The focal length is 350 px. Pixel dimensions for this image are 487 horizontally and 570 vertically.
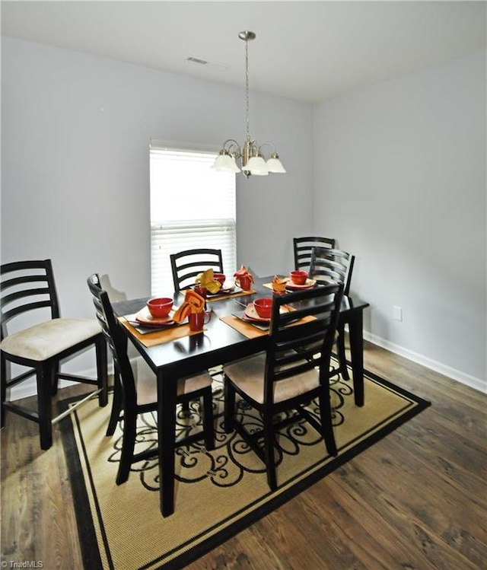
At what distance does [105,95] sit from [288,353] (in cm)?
241

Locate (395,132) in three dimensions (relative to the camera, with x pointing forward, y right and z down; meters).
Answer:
(3.20, 1.39, -1.39)

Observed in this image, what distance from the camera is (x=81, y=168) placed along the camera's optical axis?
2697mm

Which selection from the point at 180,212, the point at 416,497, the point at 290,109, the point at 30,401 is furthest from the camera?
the point at 290,109

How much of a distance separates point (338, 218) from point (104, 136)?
2.47 meters

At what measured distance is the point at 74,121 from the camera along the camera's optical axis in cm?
263

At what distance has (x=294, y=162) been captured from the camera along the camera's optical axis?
3932 mm

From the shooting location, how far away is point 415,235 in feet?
10.4

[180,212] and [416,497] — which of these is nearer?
[416,497]

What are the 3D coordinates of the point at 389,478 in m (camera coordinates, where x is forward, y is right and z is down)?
(1.90, 0.80, 1.05)

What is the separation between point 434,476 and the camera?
1.92 metres

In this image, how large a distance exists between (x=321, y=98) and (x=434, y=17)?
171 cm

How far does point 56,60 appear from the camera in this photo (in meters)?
2.53

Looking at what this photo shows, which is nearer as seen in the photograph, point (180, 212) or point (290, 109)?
point (180, 212)

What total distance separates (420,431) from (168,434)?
1669 mm

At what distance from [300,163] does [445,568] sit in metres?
3.60

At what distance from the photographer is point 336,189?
3.86m

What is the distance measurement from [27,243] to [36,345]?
882 millimetres

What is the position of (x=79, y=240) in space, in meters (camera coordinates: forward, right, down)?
(2.76, -1.30, -0.35)

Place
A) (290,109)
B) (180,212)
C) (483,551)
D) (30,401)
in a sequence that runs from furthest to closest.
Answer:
(290,109), (180,212), (30,401), (483,551)

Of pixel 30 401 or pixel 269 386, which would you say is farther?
pixel 30 401

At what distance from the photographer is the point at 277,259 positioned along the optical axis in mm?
3922

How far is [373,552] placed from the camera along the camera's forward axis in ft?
4.94
